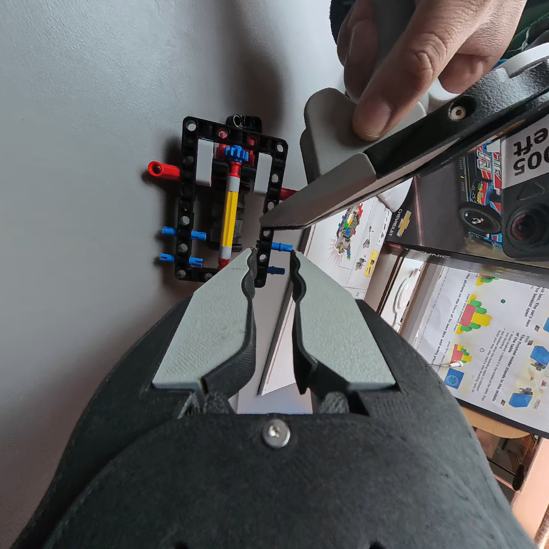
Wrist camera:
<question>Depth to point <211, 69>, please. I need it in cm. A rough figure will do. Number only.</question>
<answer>13</answer>
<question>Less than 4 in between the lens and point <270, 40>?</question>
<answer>Nope.</answer>
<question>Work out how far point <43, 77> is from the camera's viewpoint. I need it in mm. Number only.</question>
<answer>93</answer>
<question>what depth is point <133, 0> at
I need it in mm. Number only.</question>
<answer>104</answer>
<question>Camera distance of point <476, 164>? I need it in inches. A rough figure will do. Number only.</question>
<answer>13</answer>
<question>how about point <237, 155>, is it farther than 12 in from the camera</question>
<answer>Nope.</answer>
